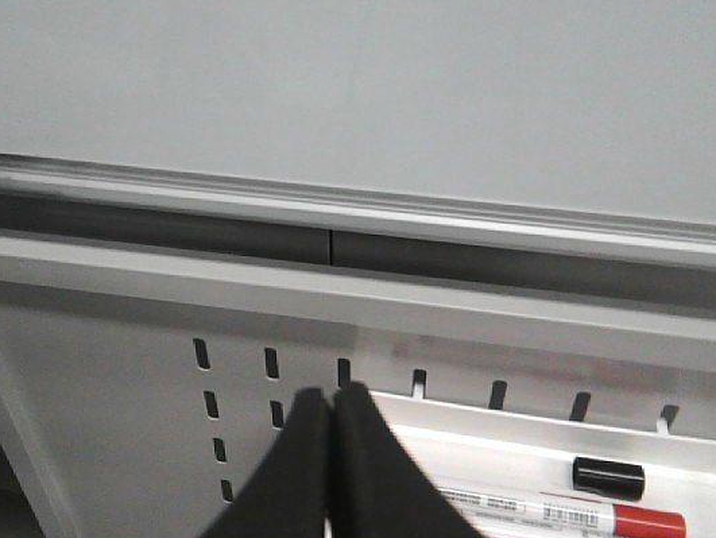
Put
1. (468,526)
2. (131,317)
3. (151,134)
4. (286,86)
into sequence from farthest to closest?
(131,317) > (151,134) > (286,86) > (468,526)

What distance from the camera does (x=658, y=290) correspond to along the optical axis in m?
0.284

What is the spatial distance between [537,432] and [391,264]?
4.88 inches

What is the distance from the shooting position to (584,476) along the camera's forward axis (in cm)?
33.2

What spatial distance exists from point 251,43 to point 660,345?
21.1 cm

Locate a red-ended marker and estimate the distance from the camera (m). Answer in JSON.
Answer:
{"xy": [575, 511], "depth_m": 0.317}

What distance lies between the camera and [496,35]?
0.226 metres

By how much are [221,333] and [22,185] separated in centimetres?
12.0

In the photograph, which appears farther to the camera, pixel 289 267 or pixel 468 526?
pixel 289 267

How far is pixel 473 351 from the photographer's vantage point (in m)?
0.325

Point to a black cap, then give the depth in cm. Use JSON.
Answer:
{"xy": [610, 476], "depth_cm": 33.1}

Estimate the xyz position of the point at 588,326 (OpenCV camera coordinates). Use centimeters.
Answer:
(10.0, 2.5, 29.2)

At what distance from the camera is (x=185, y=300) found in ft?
1.058

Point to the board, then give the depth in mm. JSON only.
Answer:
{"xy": [374, 68], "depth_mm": 239}

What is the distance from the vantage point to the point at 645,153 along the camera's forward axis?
24.2 centimetres

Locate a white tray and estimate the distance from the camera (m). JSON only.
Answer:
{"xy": [709, 465], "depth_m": 0.331}

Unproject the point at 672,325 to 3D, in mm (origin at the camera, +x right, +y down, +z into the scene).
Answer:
(133, 24, 288)

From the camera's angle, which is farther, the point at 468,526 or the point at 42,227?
the point at 42,227

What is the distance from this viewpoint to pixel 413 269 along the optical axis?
30.0cm

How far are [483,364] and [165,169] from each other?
6.99 inches

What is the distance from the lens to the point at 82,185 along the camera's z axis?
29.1 centimetres
